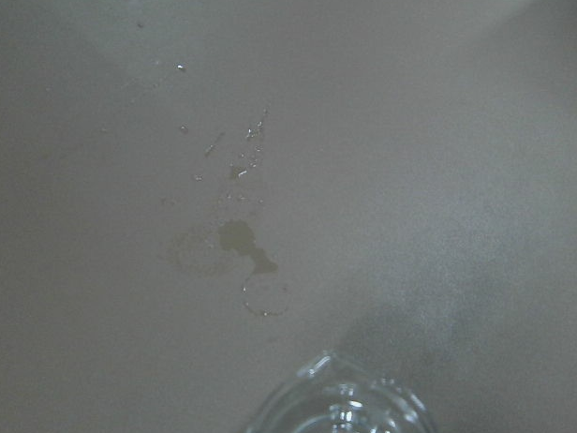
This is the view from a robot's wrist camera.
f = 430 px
What's the depth of the surface at 334,127 in this frame? -> 30.8 cm
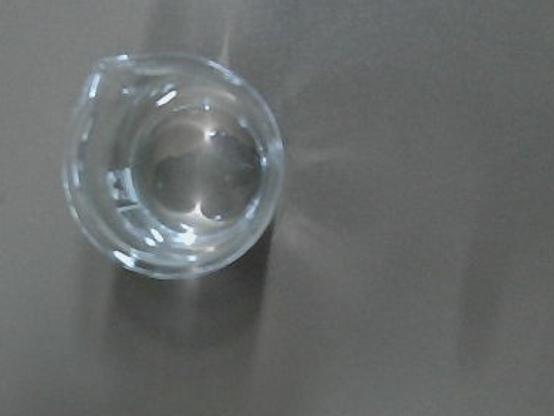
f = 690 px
What's the depth of the surface at 490,89 in this frame? -> 20.9 cm
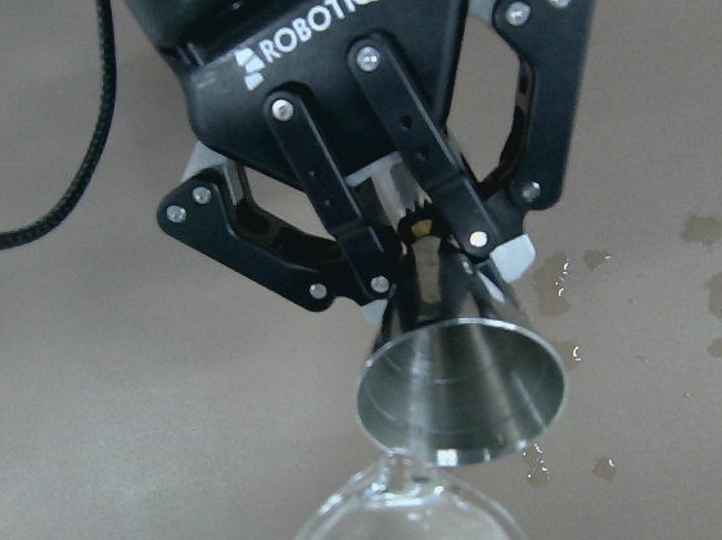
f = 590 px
What's the depth of the surface at 181,467 in this frame? -> 37.4 cm
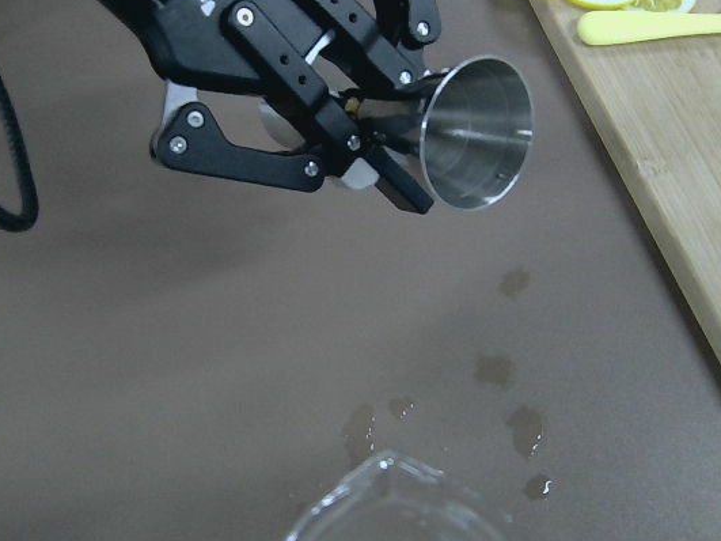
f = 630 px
What's the depth of the surface at 678,514 in this frame? -> 32.8 cm
